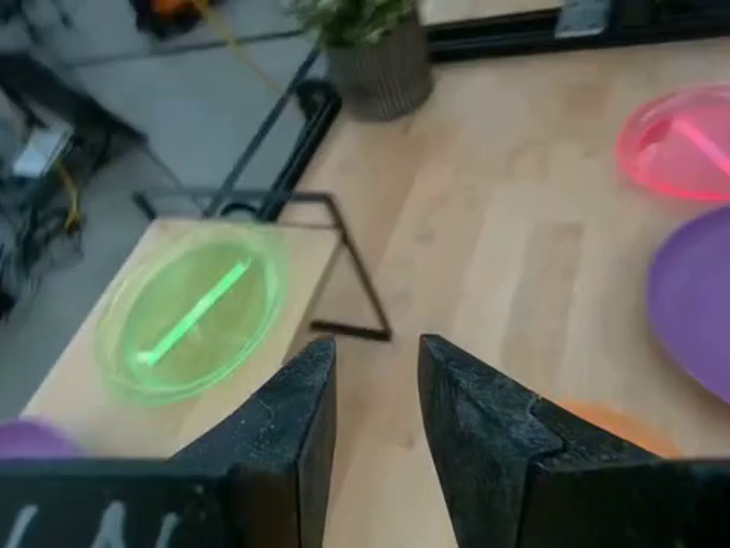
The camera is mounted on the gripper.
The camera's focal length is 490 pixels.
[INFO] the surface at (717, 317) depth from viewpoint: 391 mm
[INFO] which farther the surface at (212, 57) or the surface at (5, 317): the surface at (212, 57)
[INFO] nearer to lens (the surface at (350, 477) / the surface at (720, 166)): the surface at (350, 477)
